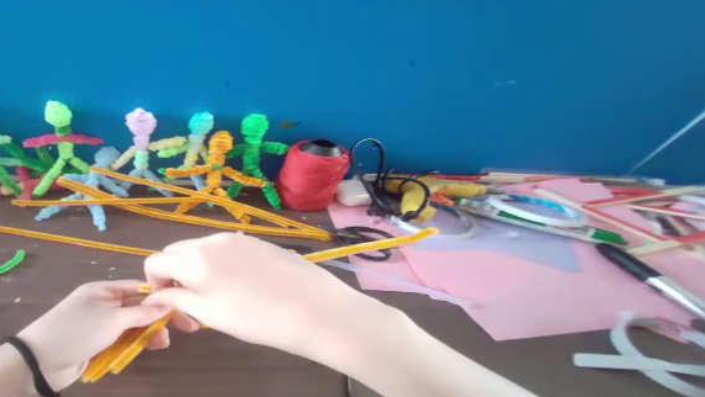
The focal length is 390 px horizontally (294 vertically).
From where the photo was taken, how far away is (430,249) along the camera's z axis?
1.532 ft

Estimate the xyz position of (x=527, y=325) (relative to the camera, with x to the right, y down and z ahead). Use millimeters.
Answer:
(132, 141, 407)

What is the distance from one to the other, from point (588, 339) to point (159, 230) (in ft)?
1.258

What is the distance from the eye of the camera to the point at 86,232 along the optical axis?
0.328m

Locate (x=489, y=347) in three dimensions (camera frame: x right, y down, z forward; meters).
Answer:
(0.099, 0.158, 0.375)

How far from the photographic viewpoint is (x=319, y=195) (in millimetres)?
463

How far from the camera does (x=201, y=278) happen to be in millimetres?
166

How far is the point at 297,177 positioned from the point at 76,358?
32.4 centimetres

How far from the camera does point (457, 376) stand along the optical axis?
0.192 metres

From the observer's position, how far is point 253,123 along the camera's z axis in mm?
418

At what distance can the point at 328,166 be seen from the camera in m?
0.436

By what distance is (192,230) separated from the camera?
38.5cm

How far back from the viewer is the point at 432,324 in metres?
0.375

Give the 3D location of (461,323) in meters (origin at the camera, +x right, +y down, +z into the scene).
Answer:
(0.083, 0.139, 0.386)
